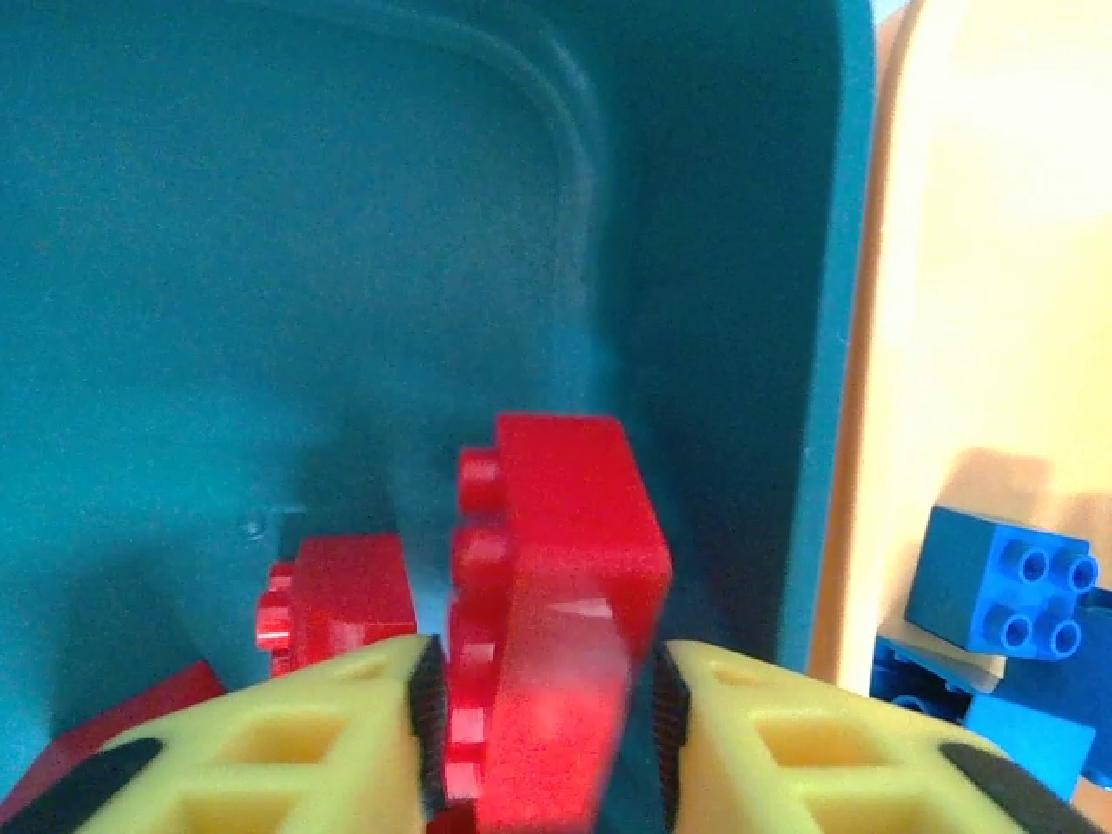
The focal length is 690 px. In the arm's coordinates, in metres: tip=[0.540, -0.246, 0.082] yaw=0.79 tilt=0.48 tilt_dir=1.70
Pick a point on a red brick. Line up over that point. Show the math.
Red brick: pixel (565, 539)
Spot straight below the gripper: (550, 672)
Offset right in the image ≈ -0.001 m
Offset up in the image ≈ 0.021 m
Image right, in the arm's axes = (cos(yaw), sin(yaw)) = (cos(0.79), sin(0.79)) = (0.704, 0.710)
Image up, in the arm's axes = (-sin(yaw), cos(yaw)) = (-0.710, 0.704)
Move = offset right · image right + offset up · image up = -0.001 · (0.704, 0.710) + 0.021 · (-0.710, 0.704) = (-0.016, 0.014) m
Goal = tip + move = (0.540, -0.246) + (-0.016, 0.014) = (0.524, -0.232) m
Length of the move = √((-0.016)² + 0.014²) = 0.021 m
Lined up already (within 0.02 m)? 0.021 ≥ 0.02, so no
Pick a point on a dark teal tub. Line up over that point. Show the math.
Dark teal tub: pixel (261, 261)
Spot straight below the gripper: (550, 672)
Offset right in the image ≈ -0.041 m
Offset up in the image ≈ 0.061 m
Image right, in the arm's axes = (cos(yaw), sin(yaw)) = (cos(0.79), sin(0.79)) = (0.704, 0.710)
Image up, in the arm's axes = (-sin(yaw), cos(yaw)) = (-0.710, 0.704)
Move = offset right · image right + offset up · image up = -0.041 · (0.704, 0.710) + 0.061 · (-0.710, 0.704) = (-0.072, 0.014) m
Goal = tip + move = (0.540, -0.246) + (-0.072, 0.014) = (0.468, -0.232) m
Length of the move = √((-0.072)² + 0.014²) = 0.073 m
Lined up already (within 0.02 m)? 0.073 ≥ 0.02, so no
